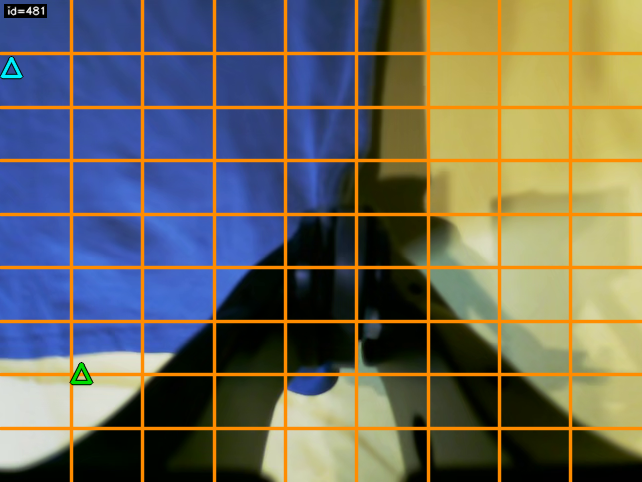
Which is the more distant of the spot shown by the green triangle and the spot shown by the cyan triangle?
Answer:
The spot shown by the green triangle.
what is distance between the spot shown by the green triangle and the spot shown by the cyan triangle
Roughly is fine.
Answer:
About 18 cm.
